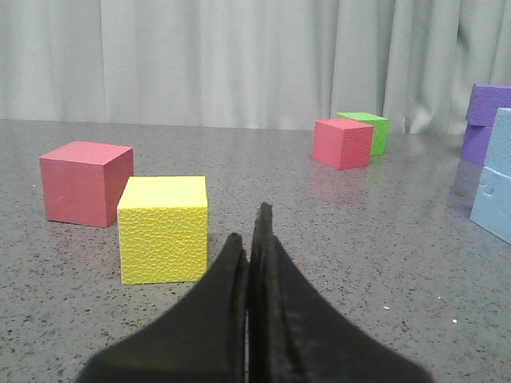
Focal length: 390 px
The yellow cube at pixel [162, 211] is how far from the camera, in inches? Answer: About 10.4in.
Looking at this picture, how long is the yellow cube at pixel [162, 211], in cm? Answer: About 8.2cm.
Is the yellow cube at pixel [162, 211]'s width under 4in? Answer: Yes.
